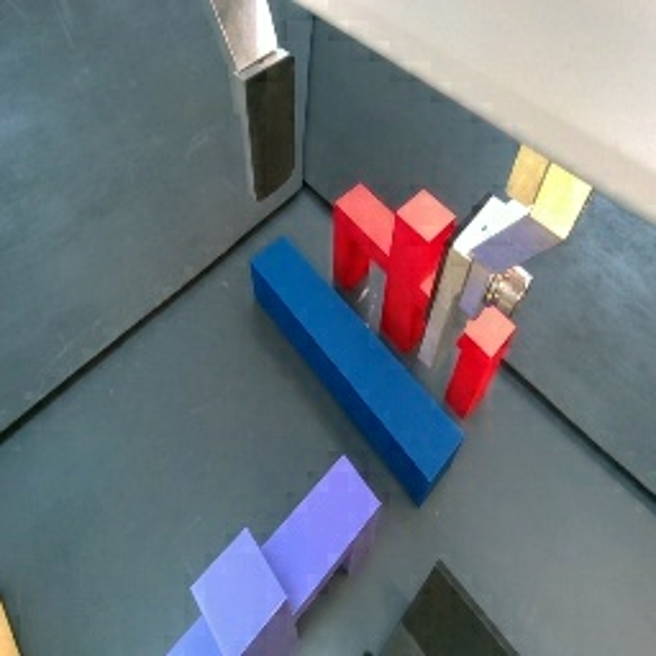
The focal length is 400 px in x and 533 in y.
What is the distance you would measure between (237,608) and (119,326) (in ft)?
0.795

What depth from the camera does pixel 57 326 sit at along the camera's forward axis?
12.61 inches

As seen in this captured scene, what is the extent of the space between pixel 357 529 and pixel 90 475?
0.685 ft

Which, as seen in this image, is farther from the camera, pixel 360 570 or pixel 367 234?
pixel 367 234

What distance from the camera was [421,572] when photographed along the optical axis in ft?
0.877

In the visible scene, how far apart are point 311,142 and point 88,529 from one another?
34.0 cm

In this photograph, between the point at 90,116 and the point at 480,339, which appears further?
the point at 90,116

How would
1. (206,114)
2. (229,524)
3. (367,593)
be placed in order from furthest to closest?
1. (206,114)
2. (229,524)
3. (367,593)

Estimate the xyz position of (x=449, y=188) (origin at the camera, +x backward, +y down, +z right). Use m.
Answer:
(-0.359, -0.096, 0.116)

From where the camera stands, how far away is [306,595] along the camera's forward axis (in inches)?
7.86

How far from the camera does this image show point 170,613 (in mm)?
256

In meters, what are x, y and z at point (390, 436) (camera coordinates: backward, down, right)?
(-0.275, 0.054, 0.048)

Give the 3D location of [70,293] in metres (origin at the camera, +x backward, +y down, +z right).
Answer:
(-0.324, -0.023, -0.203)

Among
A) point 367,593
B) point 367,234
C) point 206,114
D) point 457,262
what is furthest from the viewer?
point 206,114

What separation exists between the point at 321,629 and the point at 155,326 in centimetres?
23.4

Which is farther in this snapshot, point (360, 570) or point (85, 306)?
point (85, 306)

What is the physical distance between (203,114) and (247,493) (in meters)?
0.262

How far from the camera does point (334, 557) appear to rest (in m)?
0.208

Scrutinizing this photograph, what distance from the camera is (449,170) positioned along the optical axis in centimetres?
35.9

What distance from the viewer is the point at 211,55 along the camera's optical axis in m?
0.376

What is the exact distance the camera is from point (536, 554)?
27.2 centimetres

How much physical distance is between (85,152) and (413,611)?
35.4 centimetres

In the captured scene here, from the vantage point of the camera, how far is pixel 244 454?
305 mm
